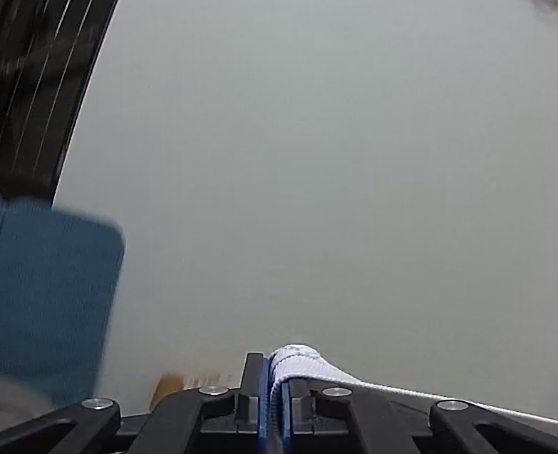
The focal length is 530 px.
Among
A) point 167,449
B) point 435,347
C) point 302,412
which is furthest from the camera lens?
point 435,347

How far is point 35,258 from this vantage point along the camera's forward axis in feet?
4.284

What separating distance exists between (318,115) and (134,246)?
0.595 meters

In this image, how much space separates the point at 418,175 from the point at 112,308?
2.913 ft

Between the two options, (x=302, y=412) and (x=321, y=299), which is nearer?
(x=302, y=412)

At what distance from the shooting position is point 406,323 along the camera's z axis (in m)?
1.354

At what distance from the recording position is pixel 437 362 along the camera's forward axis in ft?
4.419

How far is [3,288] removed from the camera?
1.275 m

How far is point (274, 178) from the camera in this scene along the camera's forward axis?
1.378 m

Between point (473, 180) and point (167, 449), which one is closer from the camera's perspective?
point (167, 449)

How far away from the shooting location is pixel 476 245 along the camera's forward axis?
1.365m

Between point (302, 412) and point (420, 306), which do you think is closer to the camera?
point (302, 412)

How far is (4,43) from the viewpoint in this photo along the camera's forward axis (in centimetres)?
150.7

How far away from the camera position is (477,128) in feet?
4.536

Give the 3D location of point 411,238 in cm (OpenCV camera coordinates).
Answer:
(34.6, 2.8, 136.7)

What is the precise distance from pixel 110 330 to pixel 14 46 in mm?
964

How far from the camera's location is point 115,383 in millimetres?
1358

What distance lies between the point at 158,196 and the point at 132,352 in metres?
0.422

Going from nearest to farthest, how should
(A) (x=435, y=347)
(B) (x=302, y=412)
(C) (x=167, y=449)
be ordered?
(C) (x=167, y=449) → (B) (x=302, y=412) → (A) (x=435, y=347)

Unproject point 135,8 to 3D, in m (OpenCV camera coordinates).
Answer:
(-0.407, -0.625, 1.401)

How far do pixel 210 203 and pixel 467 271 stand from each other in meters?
0.702

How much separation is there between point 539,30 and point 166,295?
4.351 feet

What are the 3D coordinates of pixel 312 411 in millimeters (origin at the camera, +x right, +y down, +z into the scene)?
(7, 38, 106)
